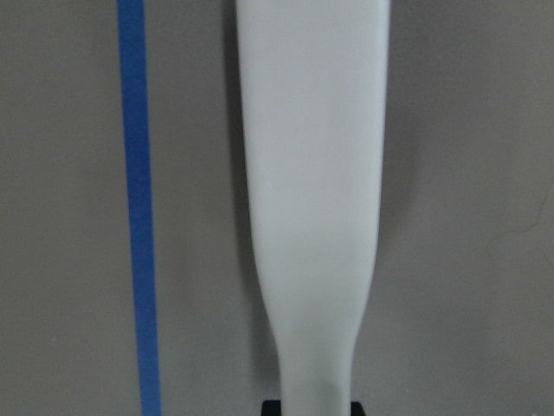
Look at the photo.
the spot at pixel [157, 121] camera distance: 160 millimeters
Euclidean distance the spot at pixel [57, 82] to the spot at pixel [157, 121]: 40 millimeters
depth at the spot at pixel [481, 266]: 182 millimeters
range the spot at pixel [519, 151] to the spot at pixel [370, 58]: 97 millimeters
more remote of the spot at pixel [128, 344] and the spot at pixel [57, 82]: The spot at pixel [128, 344]
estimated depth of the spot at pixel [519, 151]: 166 millimeters
